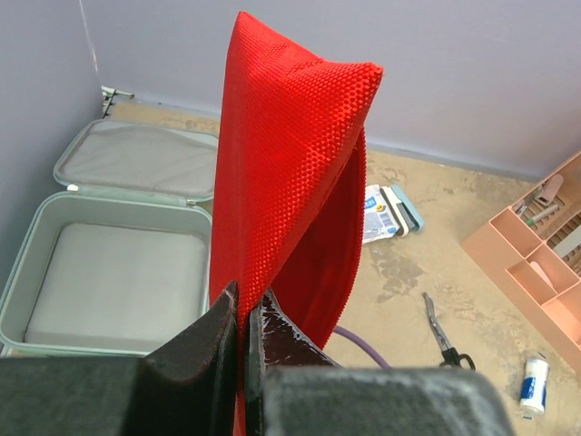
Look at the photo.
### what is distance between point x=359, y=346 and point x=166, y=131
(in millimeters) Digits only.
504

### Tell me how much more distant point x=484, y=256 is than point x=199, y=253. (in millimeters) Digits only.
104

### Tell me the distance from the viewpoint to point x=359, y=346. (in millimeters) Digits only.
617

### Which one's further back, point x=33, y=139 or point x=166, y=131?
point x=166, y=131

